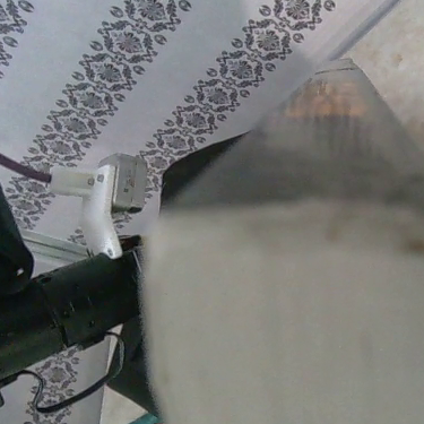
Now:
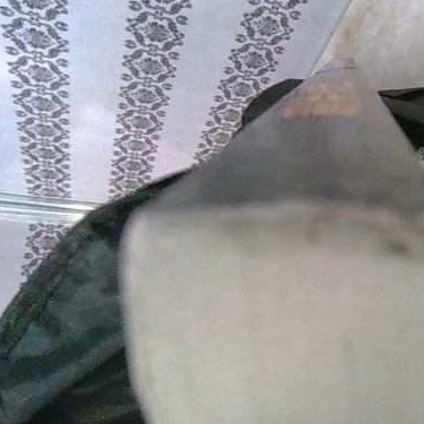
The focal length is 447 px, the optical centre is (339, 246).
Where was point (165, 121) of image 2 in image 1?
[88, 153]
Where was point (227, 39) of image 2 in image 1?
[177, 96]
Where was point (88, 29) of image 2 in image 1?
[39, 52]
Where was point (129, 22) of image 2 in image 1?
[85, 57]
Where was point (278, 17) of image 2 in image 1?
[229, 91]
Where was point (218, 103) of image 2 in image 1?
[149, 149]
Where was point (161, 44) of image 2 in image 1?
[110, 84]
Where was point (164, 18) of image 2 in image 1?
[122, 64]
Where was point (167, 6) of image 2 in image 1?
[129, 55]
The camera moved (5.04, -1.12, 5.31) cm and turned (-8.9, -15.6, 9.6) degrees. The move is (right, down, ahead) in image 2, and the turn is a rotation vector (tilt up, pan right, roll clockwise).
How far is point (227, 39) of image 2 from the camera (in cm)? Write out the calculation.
Match in image 1: (177, 96)
Lens distortion: small
Without the rotation = (177, 96) rotated by (8.9, 15.6, -9.6) degrees = (271, 47)
Disparity in x = 271 - 227 = 44 px
Pixels from centre = 271 - 339 = -68 px
Depth = (focal length · move right - pixels from centre · move ahead) / disparity = (447 · 5.04 - (-68) · 5.31) / 44 = (2252.88 - (-361.08)) / 44 = 2613.96 / 44 = 59.4 cm
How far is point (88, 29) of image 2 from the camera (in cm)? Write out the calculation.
Match in image 1: (39, 52)
Lens distortion: too large to triangulate
Depth by eye ≈ 56.0 cm
